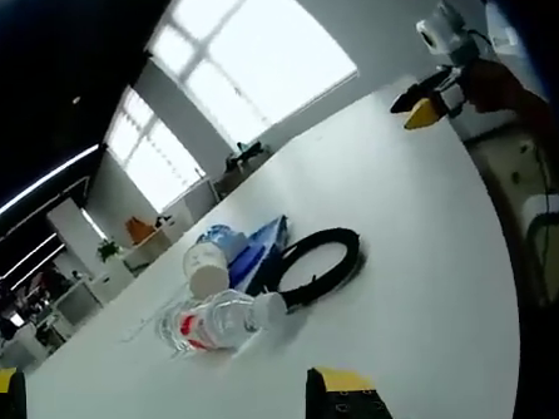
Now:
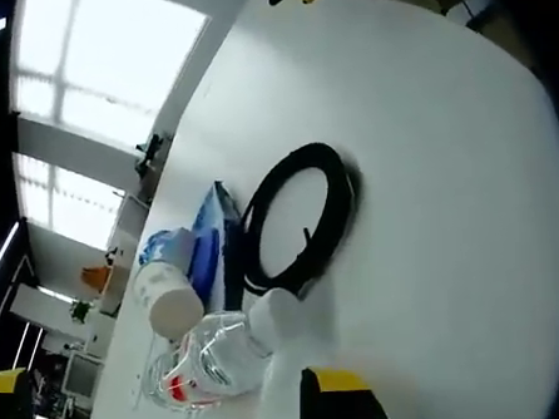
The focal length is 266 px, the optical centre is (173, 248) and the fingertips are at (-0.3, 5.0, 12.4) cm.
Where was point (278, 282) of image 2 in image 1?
[281, 294]
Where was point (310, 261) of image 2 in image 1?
[305, 293]
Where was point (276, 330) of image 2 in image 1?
[267, 317]
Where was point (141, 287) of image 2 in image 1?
[194, 254]
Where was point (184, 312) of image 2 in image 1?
[216, 284]
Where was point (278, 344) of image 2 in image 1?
[265, 326]
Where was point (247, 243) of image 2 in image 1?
[278, 266]
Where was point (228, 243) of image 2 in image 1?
[268, 259]
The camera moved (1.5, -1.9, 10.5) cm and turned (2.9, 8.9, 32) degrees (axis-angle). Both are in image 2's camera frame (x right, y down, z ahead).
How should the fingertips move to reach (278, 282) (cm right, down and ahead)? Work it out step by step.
In image 1: (281, 294)
Lens distortion: too large to triangulate
Estimated depth ≈ 17.8 cm
Right of the camera ≈ 7.5 cm
Down from the camera ≈ 2.4 cm
Offset = (right, down, depth) − fingertips = (7.5, 2.4, 17.8) − (-0.3, 5.0, 12.4) = (7.8, -2.6, 5.4) cm
Between the fingers? no
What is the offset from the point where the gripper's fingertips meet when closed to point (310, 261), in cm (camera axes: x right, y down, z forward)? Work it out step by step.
In image 1: (305, 293)
Lens distortion: too large to triangulate
Estimated depth ≈ 15.6 cm
Right of the camera ≈ 8.9 cm
Down from the camera ≈ 0.8 cm
Offset = (right, down, depth) − fingertips = (8.9, 0.8, 15.6) − (-0.3, 5.0, 12.4) = (9.2, -4.2, 3.2) cm
Between the fingers? no
